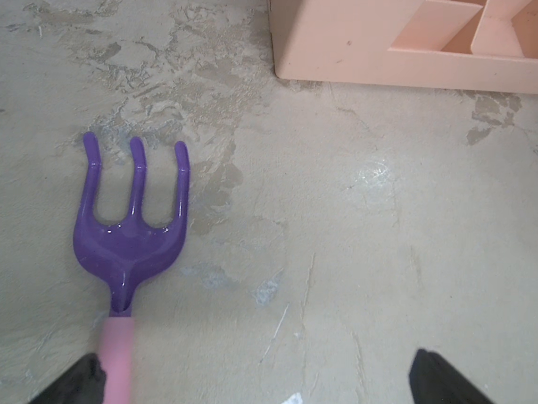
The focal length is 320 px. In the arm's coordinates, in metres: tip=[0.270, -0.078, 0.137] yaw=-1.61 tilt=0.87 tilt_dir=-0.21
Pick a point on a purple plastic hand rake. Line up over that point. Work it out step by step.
Purple plastic hand rake: pixel (124, 252)
Spot straight below the gripper: (226, 347)
Error right in the picture ~ -0.068 m
Error up in the picture ~ 0.053 m
Picture right, in the arm's axes = (cos(yaw), sin(yaw)) = (cos(-1.61), sin(-1.61)) = (-0.039, -0.999)
Picture up, in the arm's axes = (-sin(yaw), cos(yaw)) = (0.999, -0.039)
Move = error right * picture right + error up * picture up = -0.068 * (-0.039, -0.999) + 0.053 * (0.999, -0.039) = (0.056, 0.066) m
Target = tip + move = (0.270, -0.078) + (0.056, 0.066) = (0.326, -0.012) m
Distance to move = sqrt(0.056**2 + 0.066**2) = 0.087 m
Lined up already (within 0.02 m)? 0.087 >= 0.02, so no
